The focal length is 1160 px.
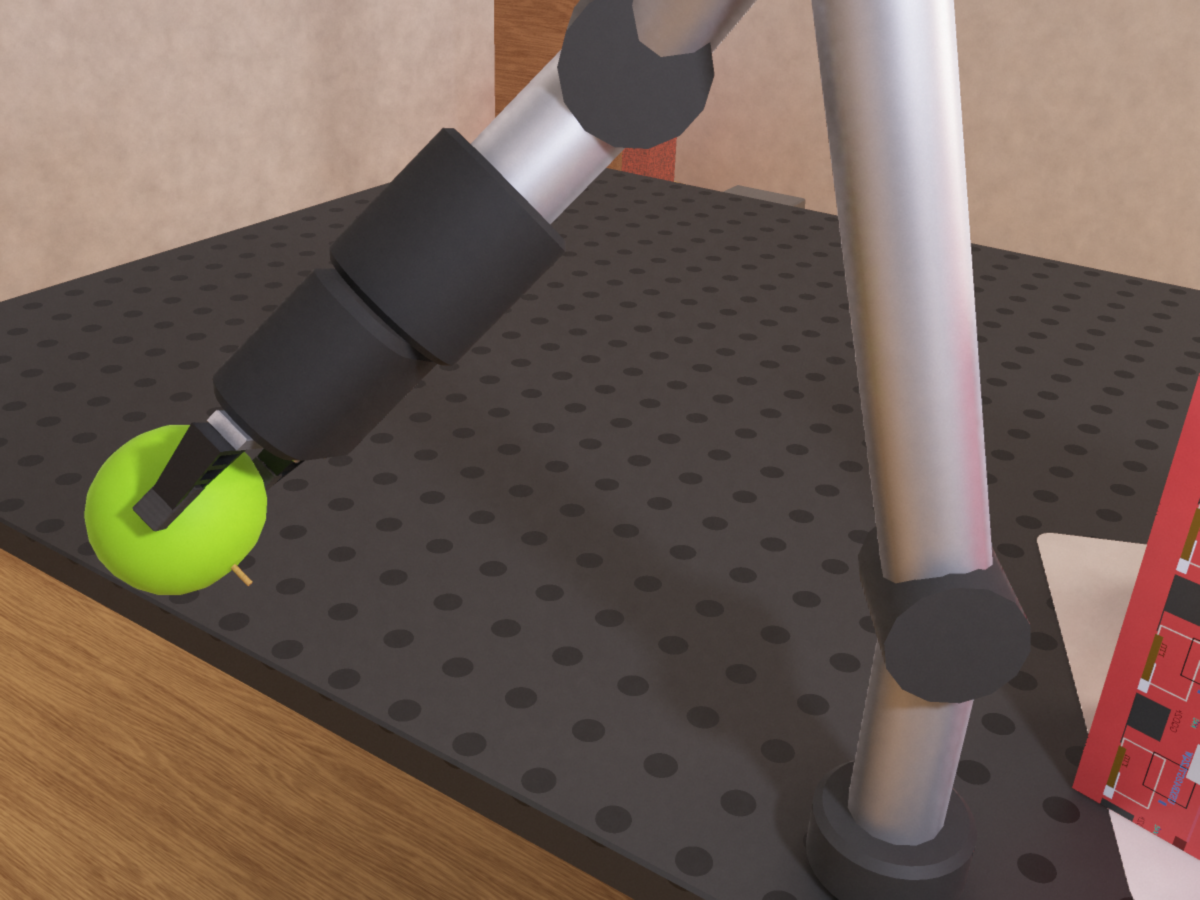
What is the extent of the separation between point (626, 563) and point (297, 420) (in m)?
0.38

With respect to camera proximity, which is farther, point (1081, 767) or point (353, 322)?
point (1081, 767)

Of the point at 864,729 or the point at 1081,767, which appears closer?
the point at 864,729

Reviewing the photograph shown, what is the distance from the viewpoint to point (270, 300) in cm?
117.0

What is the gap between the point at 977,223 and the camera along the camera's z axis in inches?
140.13

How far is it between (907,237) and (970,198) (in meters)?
3.40

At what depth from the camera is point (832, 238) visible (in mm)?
1409

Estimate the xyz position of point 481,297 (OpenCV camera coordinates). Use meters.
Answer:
(-0.045, -0.058, 0.441)

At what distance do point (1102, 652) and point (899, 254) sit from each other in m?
0.42

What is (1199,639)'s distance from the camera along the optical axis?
0.53 m

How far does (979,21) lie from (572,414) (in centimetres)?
289.7

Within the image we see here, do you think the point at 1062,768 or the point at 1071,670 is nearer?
the point at 1062,768

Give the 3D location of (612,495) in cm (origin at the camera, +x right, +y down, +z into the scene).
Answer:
(0.9, 3.4, 85.4)

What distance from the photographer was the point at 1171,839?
0.57 meters

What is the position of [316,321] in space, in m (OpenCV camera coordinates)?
(-0.102, -0.046, 0.419)

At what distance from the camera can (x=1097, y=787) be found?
593mm

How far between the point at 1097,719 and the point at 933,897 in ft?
0.44

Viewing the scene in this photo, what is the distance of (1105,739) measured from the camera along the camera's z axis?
58.1 centimetres

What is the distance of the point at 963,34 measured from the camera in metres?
3.40

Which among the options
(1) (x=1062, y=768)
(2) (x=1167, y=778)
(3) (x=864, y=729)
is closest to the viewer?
(3) (x=864, y=729)

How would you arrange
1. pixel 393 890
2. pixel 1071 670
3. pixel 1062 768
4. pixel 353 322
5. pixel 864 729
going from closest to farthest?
pixel 353 322 < pixel 864 729 < pixel 1062 768 < pixel 1071 670 < pixel 393 890

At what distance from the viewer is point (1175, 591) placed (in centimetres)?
53.0

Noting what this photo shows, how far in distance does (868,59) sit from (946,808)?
0.34 m
